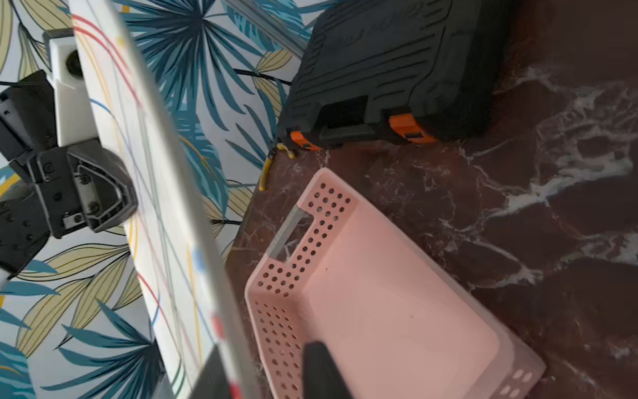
1. Pixel x=595, y=65 — depth?
334 millimeters
2. Give me the range from the camera to pixel x=250, y=169.
862 millimeters
3. Along the viewing direction, how far away is pixel x=313, y=221?
524 millimeters
4. Estimate the camera's range to pixel x=467, y=147.
406 millimeters
5. camera to pixel x=523, y=129 distance pls
366 millimeters
6. What depth would a depth sensor at the camera report for pixel x=479, y=119?
379 millimeters
7. Please give distance of pixel x=382, y=82 from pixel x=250, y=169.
506 millimeters
